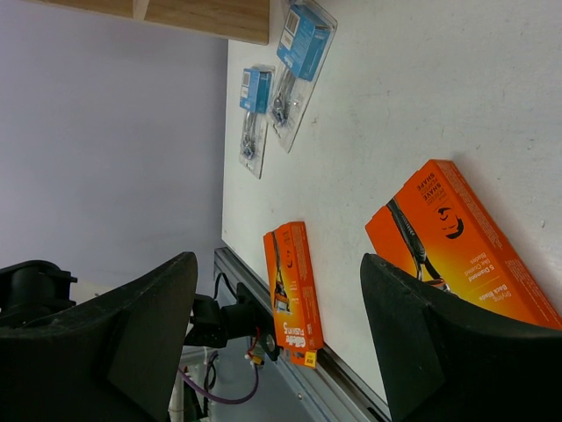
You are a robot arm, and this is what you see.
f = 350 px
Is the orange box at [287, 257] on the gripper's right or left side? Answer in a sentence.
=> Compared with the jaws, the orange box at [287, 257] is off to the right.
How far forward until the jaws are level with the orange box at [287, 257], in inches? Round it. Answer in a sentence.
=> The approach depth from the fingertips to the orange box at [287, 257] is about 7 inches.
